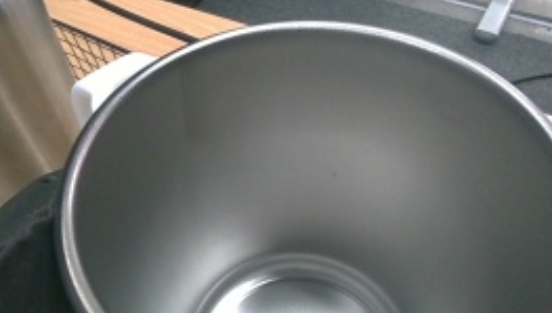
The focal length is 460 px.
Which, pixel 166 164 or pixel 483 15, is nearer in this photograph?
pixel 166 164

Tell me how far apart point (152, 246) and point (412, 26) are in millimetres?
1581

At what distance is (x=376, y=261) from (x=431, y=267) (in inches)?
0.63

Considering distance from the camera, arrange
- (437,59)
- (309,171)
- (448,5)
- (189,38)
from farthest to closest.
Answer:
(448,5), (189,38), (309,171), (437,59)

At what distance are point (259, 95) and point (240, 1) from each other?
166.3 centimetres

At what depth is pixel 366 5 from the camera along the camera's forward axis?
162.0cm

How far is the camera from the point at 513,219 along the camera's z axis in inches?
3.24

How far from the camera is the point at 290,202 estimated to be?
4.52 inches

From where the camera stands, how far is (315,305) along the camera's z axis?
11.5 centimetres

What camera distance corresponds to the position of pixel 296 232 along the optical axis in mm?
119

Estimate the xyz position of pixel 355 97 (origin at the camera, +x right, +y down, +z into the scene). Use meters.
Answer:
(0.017, -0.013, 0.098)

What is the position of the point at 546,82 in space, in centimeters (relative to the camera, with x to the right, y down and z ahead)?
(78.3, -21.2, 133.0)

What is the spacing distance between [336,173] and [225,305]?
4.3cm

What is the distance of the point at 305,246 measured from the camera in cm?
12.1

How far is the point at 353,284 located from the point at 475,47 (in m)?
1.510

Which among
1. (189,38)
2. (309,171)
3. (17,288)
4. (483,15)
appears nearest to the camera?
(17,288)

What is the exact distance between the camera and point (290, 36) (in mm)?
92

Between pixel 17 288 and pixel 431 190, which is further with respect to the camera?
pixel 431 190

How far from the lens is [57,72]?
0.202 meters

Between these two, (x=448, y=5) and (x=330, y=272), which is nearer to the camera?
(x=330, y=272)

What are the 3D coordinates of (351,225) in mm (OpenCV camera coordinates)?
(19, 17, 114)

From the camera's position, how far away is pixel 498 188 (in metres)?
0.085
